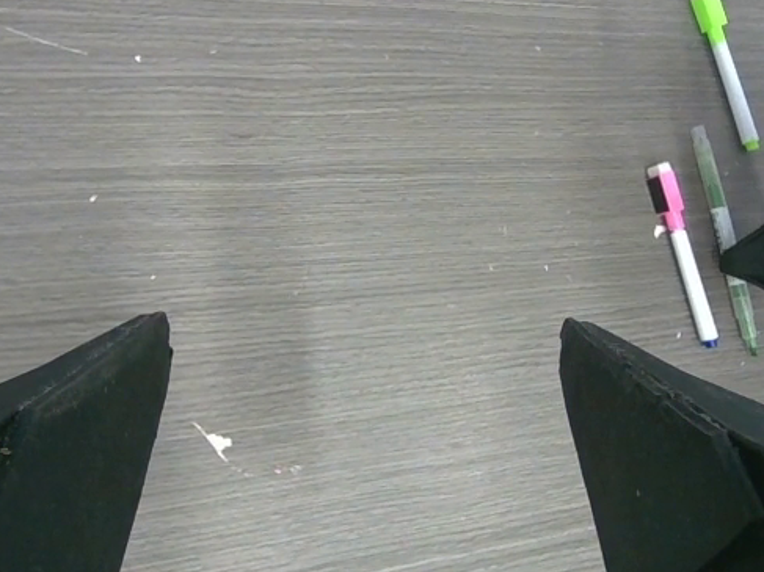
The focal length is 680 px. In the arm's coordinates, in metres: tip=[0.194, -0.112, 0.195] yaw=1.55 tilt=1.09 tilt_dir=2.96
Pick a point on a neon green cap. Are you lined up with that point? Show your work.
Neon green cap: at (709, 13)
Going straight down, the gripper lands at: (249, 361)
Offset right in the image ≈ 0.280 m
Offset up in the image ≈ 0.223 m
Image right, in the arm's axes = (cos(yaw), sin(yaw)) = (cos(1.55), sin(1.55)) = (0.021, 1.000)
Image up, in the arm's axes = (-sin(yaw), cos(yaw)) = (-1.000, 0.021)
Move = offset right * image right + offset up * image up = 0.280 * (0.021, 1.000) + 0.223 * (-1.000, 0.021) = (-0.217, 0.285) m
New position = tip + move = (0.194, -0.112) + (-0.217, 0.285) = (-0.023, 0.173) m
Length of the move = sqrt((-0.217)^2 + 0.285^2) = 0.358 m
Lined up (within 0.02 m)? 0.358 >= 0.02, so no
